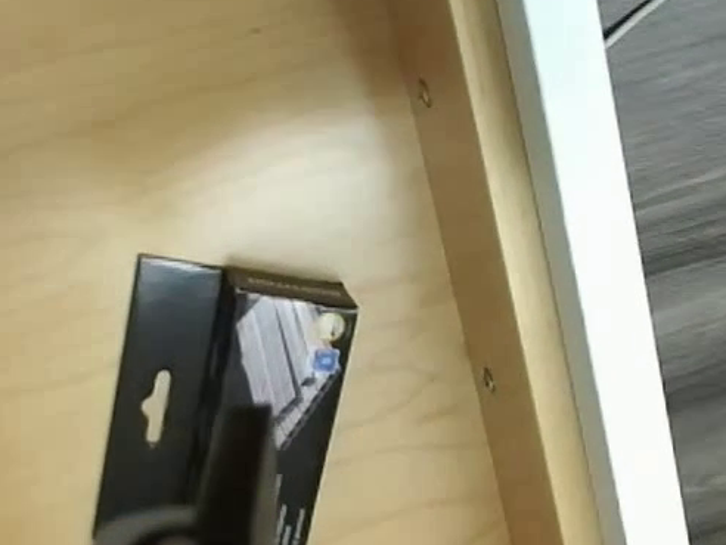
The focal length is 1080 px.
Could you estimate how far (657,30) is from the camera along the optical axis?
1.125 m

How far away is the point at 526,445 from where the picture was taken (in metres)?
0.349

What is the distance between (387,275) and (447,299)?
0.98 inches

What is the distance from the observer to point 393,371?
1.311 feet

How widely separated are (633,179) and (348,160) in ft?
2.762

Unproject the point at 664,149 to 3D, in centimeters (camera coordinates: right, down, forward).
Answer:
(32.1, -12.9, 116.2)

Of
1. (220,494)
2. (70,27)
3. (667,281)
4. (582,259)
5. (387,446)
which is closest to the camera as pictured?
(220,494)

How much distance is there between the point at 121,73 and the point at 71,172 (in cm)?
3.7

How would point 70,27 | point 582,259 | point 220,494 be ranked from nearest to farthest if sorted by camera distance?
point 220,494 → point 582,259 → point 70,27

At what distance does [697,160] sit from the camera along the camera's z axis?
1172mm

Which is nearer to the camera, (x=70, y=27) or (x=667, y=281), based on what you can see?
(x=70, y=27)

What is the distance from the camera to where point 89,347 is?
1.235ft

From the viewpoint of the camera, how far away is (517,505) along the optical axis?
0.394m

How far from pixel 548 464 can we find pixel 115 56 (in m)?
0.189

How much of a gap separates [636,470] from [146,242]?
178mm

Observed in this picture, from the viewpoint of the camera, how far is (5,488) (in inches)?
15.11

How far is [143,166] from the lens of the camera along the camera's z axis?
0.365 meters

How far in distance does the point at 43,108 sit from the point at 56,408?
104mm

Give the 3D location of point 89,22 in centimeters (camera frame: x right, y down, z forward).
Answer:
(-8.8, -7.9, 35.0)

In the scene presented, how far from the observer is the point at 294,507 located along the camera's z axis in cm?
37.2

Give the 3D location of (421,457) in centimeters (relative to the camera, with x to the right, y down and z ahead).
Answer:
(2.2, 7.1, 41.0)

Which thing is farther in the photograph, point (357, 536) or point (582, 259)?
point (357, 536)

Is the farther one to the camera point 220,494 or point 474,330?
point 474,330
